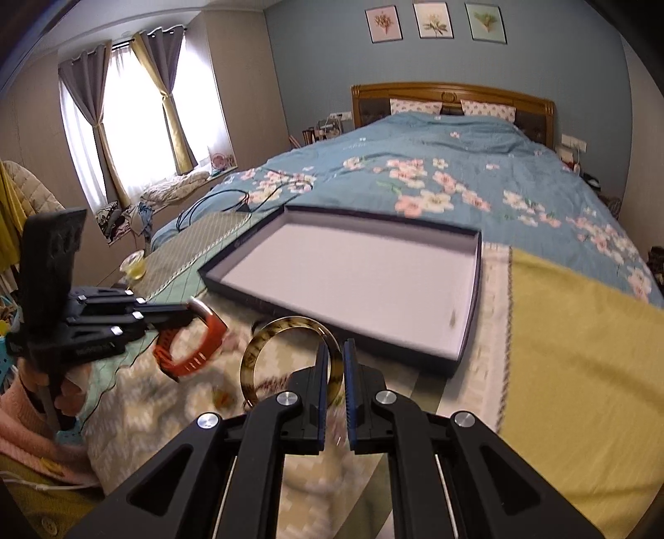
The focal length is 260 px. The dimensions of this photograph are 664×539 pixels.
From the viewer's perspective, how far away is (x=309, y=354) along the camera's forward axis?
21.5 centimetres

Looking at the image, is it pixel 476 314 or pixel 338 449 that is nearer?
pixel 338 449

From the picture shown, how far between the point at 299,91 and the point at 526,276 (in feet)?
9.716

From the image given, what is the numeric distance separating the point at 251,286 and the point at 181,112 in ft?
8.772

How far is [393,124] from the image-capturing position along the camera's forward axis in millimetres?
1564

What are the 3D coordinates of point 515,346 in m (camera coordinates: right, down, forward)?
(0.159, 0.052, 0.178)

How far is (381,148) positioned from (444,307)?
885 mm

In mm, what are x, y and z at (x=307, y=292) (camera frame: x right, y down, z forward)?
(-27, 6, 272)

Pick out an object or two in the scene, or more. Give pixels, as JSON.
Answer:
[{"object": "mottled bangle", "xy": [266, 344]}, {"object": "bed", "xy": [581, 373]}]

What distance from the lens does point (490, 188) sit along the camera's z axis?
66.9 cm

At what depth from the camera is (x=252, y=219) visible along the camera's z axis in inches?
17.57

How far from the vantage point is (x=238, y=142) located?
2.141 m

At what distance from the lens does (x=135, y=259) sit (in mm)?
357

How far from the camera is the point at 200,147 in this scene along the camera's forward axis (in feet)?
6.994

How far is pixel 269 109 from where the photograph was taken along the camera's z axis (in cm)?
227.8

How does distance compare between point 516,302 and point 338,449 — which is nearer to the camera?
point 338,449

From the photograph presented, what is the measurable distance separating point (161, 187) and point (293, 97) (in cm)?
172.7

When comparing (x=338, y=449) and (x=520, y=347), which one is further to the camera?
(x=520, y=347)
